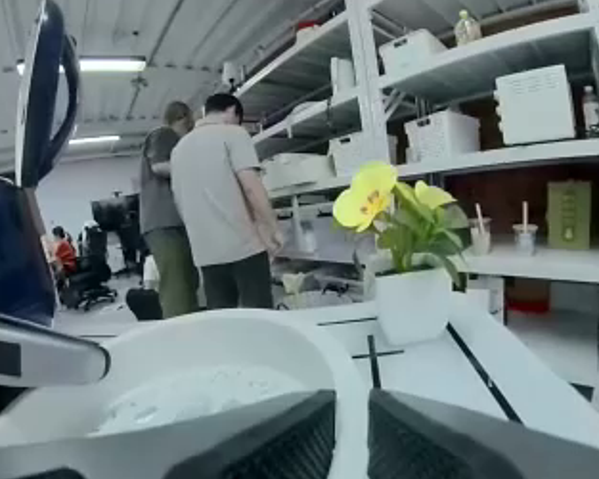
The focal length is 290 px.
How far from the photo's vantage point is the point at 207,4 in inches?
88.74

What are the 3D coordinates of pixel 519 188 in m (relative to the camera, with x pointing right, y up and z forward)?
(1.163, 0.288, 1.261)

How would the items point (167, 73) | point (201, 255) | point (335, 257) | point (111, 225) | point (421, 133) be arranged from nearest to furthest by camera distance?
point (421, 133), point (201, 255), point (335, 257), point (167, 73), point (111, 225)

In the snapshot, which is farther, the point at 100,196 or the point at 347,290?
the point at 100,196

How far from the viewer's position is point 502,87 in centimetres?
80.2

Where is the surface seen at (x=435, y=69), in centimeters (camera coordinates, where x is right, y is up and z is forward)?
(52.5, 69.8, 99.2)

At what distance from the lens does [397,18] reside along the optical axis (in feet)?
4.055

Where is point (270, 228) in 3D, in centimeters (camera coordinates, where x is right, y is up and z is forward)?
(-13.0, 4.7, 131.3)

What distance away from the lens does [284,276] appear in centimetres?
183.4

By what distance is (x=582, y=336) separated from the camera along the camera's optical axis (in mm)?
864

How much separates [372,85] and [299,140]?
1.049 meters

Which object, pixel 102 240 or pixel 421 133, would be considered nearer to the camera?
pixel 421 133

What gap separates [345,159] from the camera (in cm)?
149.2

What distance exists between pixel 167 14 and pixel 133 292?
2403 mm

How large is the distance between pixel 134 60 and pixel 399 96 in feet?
8.094

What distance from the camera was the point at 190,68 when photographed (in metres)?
3.423

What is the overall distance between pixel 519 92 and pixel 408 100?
818 mm

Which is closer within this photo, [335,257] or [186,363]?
[186,363]

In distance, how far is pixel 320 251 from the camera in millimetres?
1685

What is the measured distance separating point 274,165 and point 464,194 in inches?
46.76

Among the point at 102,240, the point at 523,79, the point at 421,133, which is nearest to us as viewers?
the point at 523,79

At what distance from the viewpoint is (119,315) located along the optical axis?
2.279m

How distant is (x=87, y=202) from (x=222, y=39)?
13.333 ft
